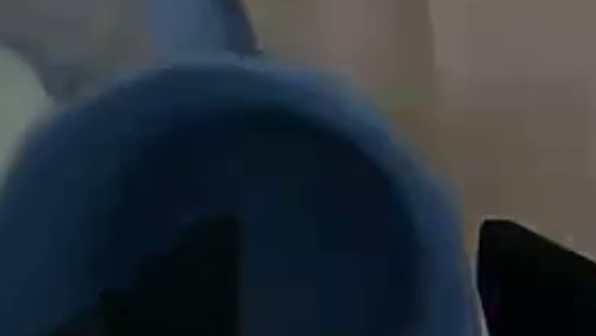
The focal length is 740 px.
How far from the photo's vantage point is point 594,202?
0.211 meters

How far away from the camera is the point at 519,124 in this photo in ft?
0.699

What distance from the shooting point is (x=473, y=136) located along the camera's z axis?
215 millimetres

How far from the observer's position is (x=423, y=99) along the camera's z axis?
0.216 meters

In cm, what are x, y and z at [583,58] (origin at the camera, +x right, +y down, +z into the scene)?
(8.2, -3.2, 21.1)

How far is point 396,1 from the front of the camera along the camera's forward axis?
21.7 cm

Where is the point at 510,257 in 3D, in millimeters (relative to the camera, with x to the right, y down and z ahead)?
(26, 11, 93)

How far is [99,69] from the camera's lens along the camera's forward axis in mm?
227

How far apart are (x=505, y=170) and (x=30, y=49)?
14.9 cm

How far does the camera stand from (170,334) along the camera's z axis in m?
0.071

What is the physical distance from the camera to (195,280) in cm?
8.3

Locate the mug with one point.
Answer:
(329, 252)
